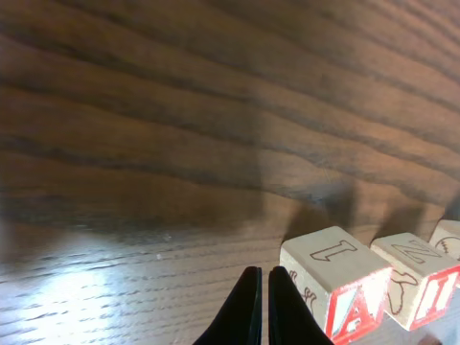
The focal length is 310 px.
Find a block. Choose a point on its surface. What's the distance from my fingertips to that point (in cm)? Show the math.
Where the fingertips would meet: pixel (260, 283), depth ≈ 9.5 cm
Block: pixel (340, 274), depth ≈ 10.4 cm
Ahead = object depth − fingertip depth = 10.4 − 9.5 = 0.9 cm
Right of the fingertips ≈ 2.7 cm
Down from the fingertips ≈ 0.0 cm
Distance = √(ahead² + right² + down²) = √(0.9² + 2.7² + 0.0²) = 2.8 cm
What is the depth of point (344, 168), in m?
0.126
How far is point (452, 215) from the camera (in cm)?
18.7
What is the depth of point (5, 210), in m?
0.073
